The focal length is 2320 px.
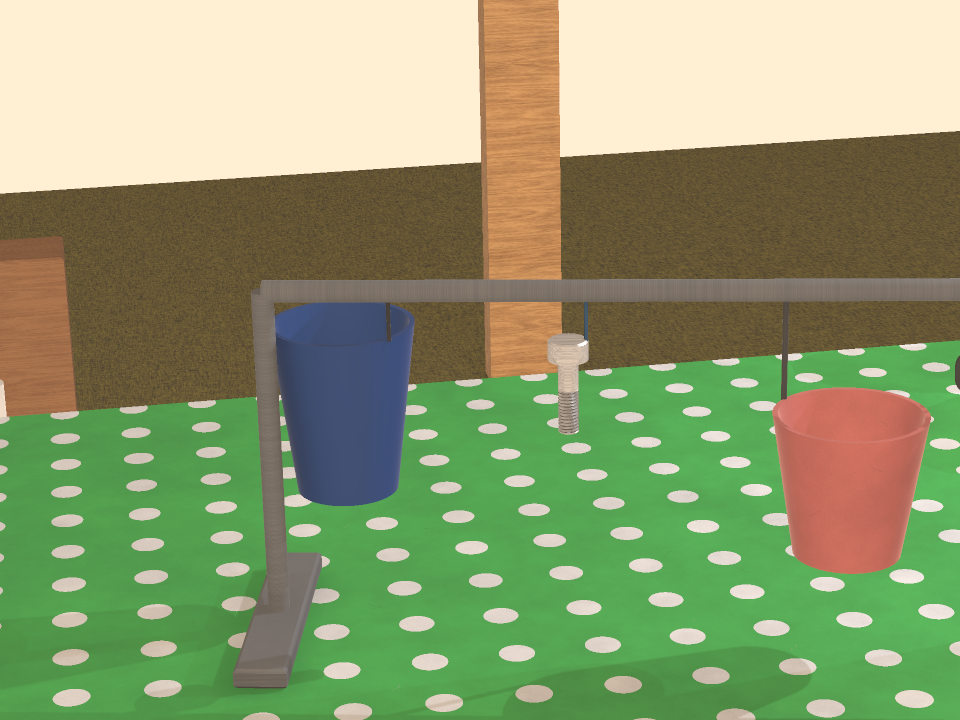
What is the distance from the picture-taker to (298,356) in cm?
129.5

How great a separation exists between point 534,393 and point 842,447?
51.2 cm

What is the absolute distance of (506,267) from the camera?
4352 millimetres

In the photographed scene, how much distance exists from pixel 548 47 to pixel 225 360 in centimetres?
92.2

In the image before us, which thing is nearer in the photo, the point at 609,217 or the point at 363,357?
the point at 363,357

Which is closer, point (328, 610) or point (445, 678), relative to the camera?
point (445, 678)

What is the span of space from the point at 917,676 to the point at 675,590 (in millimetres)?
171

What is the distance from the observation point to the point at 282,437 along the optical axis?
164.5cm

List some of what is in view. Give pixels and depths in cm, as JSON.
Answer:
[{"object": "cup", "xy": [344, 397], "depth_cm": 129.9}]

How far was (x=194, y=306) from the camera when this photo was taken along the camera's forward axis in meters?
4.916

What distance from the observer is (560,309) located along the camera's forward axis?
439.8cm

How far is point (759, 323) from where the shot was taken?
15.527ft

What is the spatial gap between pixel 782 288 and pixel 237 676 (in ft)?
1.208

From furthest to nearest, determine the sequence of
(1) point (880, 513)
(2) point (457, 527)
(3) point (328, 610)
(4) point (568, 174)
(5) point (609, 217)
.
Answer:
(4) point (568, 174) → (5) point (609, 217) → (2) point (457, 527) → (3) point (328, 610) → (1) point (880, 513)

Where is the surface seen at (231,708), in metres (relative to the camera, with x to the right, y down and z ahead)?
(-0.135, 0.190, 1.263)

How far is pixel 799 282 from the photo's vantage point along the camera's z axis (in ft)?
4.157

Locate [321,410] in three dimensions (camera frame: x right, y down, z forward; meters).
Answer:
(-0.089, 0.028, 1.304)

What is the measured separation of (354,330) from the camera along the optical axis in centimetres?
136.4
